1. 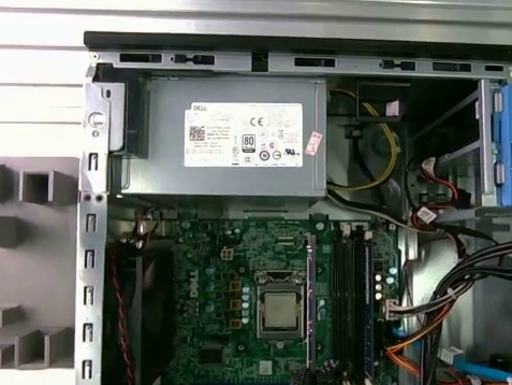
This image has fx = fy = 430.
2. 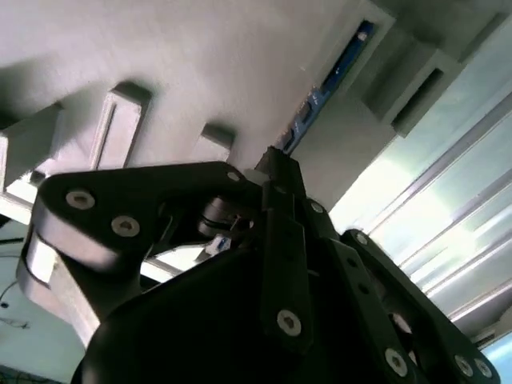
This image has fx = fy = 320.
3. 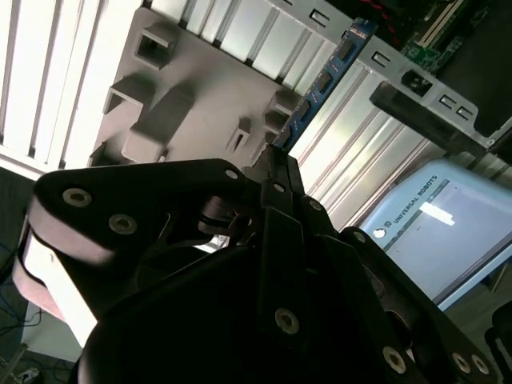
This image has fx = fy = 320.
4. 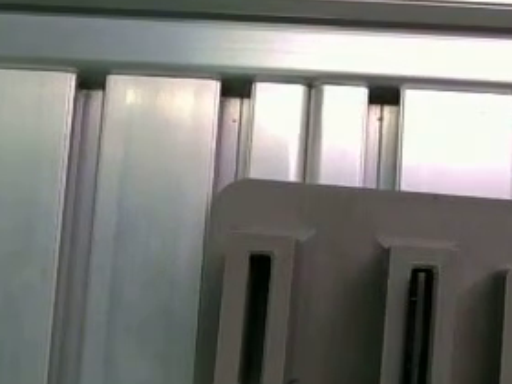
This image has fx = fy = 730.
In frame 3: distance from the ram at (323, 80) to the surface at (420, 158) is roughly 307 millimeters
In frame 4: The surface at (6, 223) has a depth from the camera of 196 millimeters.
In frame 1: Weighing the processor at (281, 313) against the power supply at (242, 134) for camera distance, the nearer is the power supply.
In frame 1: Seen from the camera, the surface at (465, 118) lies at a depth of 318 millimeters.
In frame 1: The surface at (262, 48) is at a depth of 281 millimeters.
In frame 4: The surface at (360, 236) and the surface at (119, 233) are 63 millimeters apart.
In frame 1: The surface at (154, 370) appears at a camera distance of 303 millimeters.
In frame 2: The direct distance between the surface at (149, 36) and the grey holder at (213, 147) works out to 58 millimeters.
